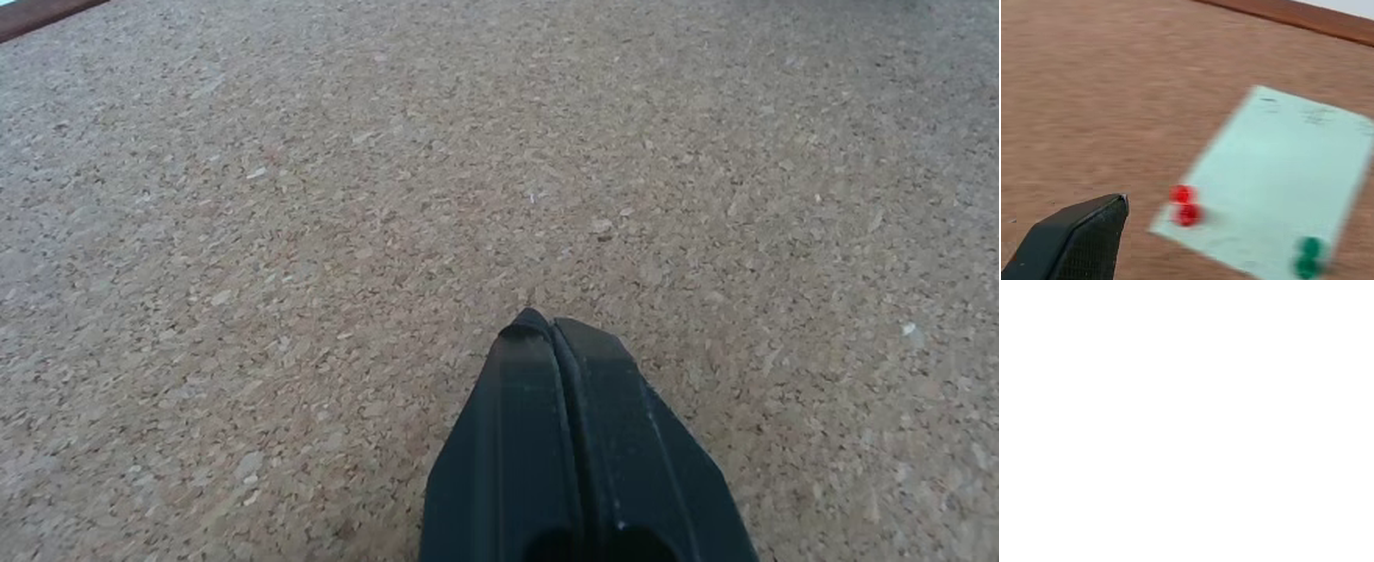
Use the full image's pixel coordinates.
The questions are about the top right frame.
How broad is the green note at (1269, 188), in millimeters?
51 millimeters.
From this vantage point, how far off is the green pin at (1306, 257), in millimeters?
130 millimeters.
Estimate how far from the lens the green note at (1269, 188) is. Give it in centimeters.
14.6 centimeters.
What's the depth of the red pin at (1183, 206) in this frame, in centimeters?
13.4 centimeters.
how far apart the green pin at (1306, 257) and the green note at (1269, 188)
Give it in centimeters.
2.6 centimeters.
